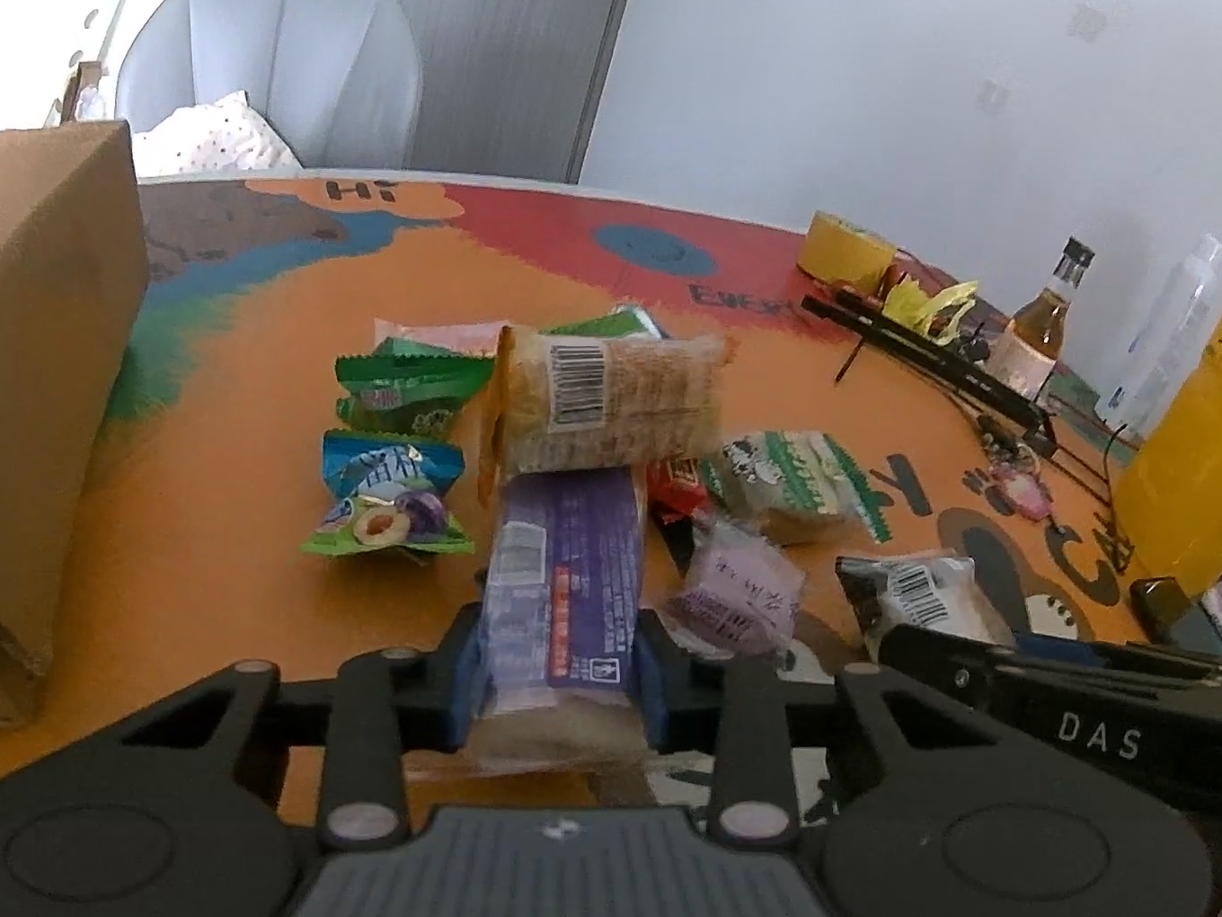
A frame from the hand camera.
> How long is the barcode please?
25 mm.
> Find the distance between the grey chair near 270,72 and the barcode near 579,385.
965 mm.
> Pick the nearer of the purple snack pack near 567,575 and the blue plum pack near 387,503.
The purple snack pack.
